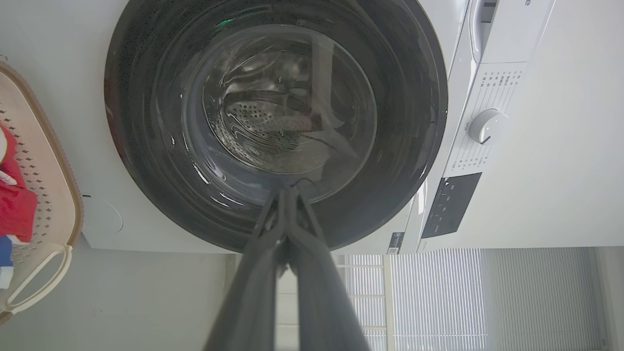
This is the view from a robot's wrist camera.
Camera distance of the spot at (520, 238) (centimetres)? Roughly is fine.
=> About 67 centimetres
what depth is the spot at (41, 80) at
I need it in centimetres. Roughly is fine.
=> About 38 centimetres
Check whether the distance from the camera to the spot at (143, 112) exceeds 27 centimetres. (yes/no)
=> Yes
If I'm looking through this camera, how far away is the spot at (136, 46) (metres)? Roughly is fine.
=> About 0.34 metres
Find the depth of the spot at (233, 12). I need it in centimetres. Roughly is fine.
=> About 34 centimetres
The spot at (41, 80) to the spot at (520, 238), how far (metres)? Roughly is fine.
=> About 1.02 metres
